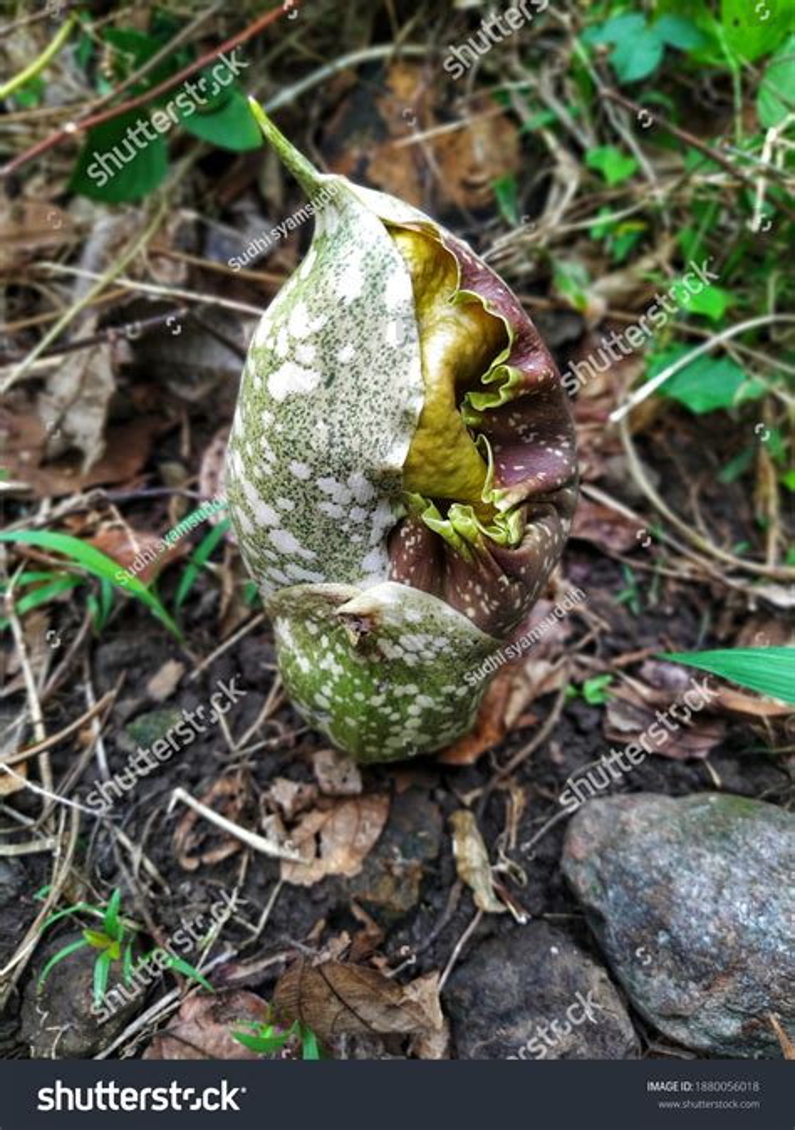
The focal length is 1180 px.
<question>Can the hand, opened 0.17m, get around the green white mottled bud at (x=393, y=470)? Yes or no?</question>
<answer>yes</answer>
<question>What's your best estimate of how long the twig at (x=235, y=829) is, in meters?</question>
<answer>0.067m</answer>
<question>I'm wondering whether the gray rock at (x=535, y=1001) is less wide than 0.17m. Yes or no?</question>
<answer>yes</answer>
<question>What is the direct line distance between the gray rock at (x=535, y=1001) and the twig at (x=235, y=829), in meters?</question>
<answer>0.148m</answer>
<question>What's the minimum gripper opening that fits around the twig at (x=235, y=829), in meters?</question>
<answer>0.005m</answer>
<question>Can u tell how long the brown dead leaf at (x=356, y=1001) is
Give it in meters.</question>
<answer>0.067m</answer>
